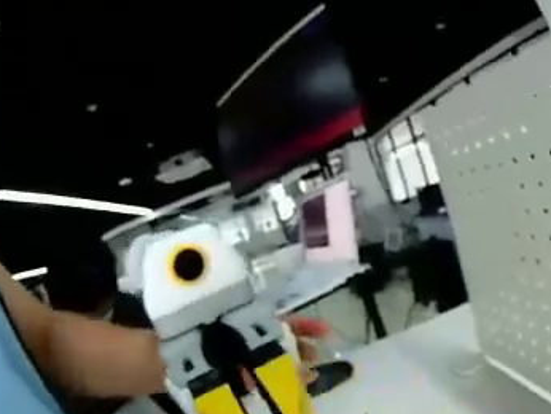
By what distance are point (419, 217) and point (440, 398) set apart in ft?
8.674

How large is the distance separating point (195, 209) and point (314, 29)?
18.566ft

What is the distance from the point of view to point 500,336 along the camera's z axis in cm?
34.1

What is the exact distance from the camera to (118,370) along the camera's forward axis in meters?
0.296

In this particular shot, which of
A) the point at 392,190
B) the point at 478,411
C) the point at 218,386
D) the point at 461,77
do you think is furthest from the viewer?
the point at 392,190

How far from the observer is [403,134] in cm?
533.3

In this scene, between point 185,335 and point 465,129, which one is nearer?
point 185,335

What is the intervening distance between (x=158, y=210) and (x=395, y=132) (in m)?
4.405

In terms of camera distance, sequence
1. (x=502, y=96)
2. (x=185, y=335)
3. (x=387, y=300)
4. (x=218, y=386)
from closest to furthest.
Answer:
(x=218, y=386) → (x=185, y=335) → (x=502, y=96) → (x=387, y=300)

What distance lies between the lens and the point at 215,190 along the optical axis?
6.134 m

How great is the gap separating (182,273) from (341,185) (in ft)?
2.341

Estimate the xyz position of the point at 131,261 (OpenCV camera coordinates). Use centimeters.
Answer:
(-10.9, 3.5, 23.3)

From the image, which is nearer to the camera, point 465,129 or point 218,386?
point 218,386

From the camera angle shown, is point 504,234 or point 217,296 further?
point 504,234

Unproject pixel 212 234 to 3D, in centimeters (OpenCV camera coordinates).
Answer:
(-4.2, 1.7, 22.4)

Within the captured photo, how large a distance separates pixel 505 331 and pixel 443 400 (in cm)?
12.6

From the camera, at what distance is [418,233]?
288.5cm

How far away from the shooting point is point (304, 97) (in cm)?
79.6

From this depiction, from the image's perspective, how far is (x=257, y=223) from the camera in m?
5.839

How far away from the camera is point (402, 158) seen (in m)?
5.351

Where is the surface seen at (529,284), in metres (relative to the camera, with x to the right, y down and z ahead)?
(0.258, 0.071, 0.268)

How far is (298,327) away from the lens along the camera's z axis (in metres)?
0.228

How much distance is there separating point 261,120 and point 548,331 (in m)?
0.851
